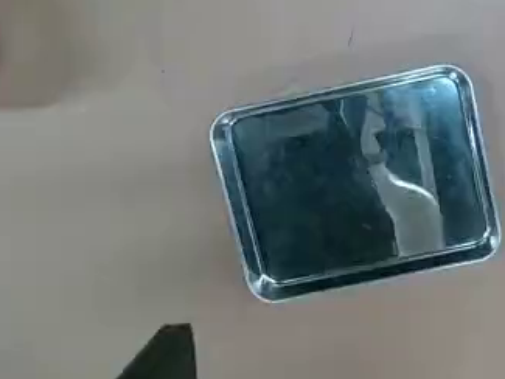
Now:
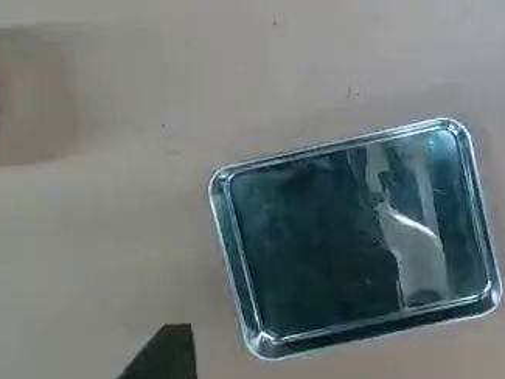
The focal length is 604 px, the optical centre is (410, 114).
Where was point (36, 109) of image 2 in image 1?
[35, 53]
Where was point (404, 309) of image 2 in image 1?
[404, 255]
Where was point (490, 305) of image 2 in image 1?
[488, 250]
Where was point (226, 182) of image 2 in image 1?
[227, 127]
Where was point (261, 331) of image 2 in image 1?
[263, 274]
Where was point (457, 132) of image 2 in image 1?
[459, 80]
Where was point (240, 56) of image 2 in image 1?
[240, 1]
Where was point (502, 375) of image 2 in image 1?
[499, 319]
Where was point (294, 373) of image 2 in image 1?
[295, 316]
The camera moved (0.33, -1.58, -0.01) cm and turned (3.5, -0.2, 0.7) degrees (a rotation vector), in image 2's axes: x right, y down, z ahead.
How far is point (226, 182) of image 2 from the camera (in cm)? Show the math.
Match in image 1: (227, 127)
Lens distortion: small
With the camera's turn undone = (227, 127) rotated by (-3.5, 0.2, -0.7) degrees = (229, 166)
Shift in y = 166 - 182 = -16 px
Pixels from centre = 166 - 114 = 52 px
Depth = (focal length * move down - pixels from centre * move ahead) / shift = (604 * (-1.58) - 52 * (-0.01)) / (-16) = (-954.32 - (-0.52)) / (-16) = -953.8 / (-16) = 59.6 cm
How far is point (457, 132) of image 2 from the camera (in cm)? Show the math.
Match in image 1: (459, 80)
Lens distortion: small
With the camera's turn undone = (459, 80) rotated by (-3.5, 0.2, -0.7) degrees = (461, 116)
Shift in y = 116 - 132 = -16 px
Pixels from centre = 116 - 114 = 2 px
Depth = (focal length * move down - pixels from centre * move ahead) / shift = (604 * (-1.58) - 2 * (-0.01)) / (-16) = (-954.32 - (-0.02)) / (-16) = -954.3 / (-16) = 59.6 cm
